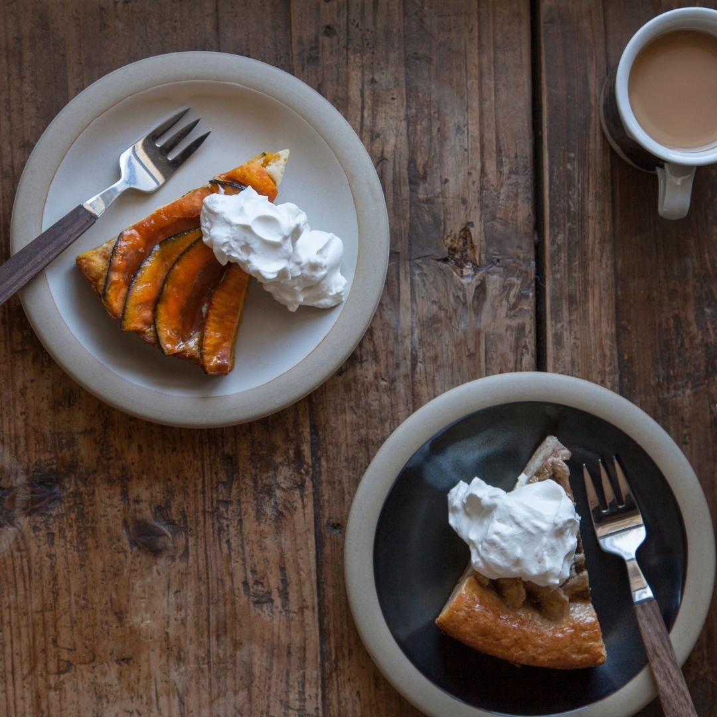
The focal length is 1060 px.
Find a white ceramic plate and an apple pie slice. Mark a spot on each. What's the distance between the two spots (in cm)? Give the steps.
White ceramic plate: pixel (232, 141), depth ≈ 62.4 cm
Apple pie slice: pixel (528, 603), depth ≈ 60.4 cm
Gap across the image ≈ 31.8 cm
Depth gap = 62.4 - 60.4 = 2.0 cm
Distance = √(gap across the image² + depth gap²) = √(31.8² + 2.0²) = 31.9 cm
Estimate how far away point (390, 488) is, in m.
0.610
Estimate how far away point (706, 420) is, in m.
0.651
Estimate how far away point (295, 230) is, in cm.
59.2
